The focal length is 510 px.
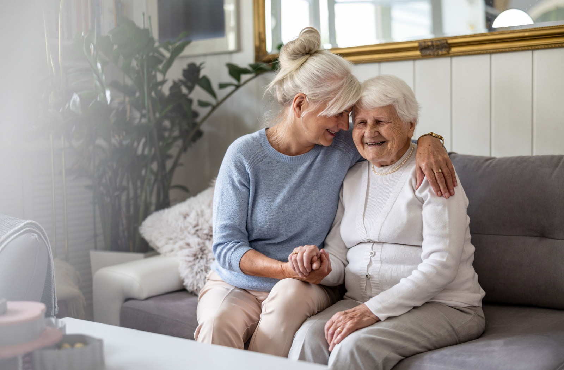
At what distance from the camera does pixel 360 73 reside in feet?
7.38

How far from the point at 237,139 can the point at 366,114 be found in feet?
1.41

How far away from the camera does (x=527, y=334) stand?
133 centimetres

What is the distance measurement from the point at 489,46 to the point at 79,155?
1.73 metres

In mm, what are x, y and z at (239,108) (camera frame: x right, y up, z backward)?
(-217, 392, -2619)

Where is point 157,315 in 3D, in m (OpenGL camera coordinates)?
(-0.42, -0.44, -1.72)

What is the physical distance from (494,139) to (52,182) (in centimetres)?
180

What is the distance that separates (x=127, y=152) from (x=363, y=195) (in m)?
1.21

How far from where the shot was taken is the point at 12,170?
2051mm

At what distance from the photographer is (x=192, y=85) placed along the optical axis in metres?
2.46

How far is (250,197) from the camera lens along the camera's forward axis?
5.19ft

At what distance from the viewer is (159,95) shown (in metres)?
2.37

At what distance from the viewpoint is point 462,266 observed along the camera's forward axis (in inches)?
55.9

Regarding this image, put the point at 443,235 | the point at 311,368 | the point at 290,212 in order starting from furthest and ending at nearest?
the point at 290,212, the point at 443,235, the point at 311,368

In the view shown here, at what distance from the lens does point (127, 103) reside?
7.69 ft

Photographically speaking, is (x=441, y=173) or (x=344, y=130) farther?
(x=344, y=130)

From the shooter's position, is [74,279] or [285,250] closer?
[285,250]

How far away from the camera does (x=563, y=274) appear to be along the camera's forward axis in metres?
1.52

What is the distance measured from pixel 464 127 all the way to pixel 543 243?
0.63 meters

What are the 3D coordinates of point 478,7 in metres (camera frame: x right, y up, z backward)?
(0.74, 0.67, -1.94)

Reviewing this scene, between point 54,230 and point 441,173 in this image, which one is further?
point 54,230

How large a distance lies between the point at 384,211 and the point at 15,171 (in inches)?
59.4

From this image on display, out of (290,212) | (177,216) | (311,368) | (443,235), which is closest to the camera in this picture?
(311,368)
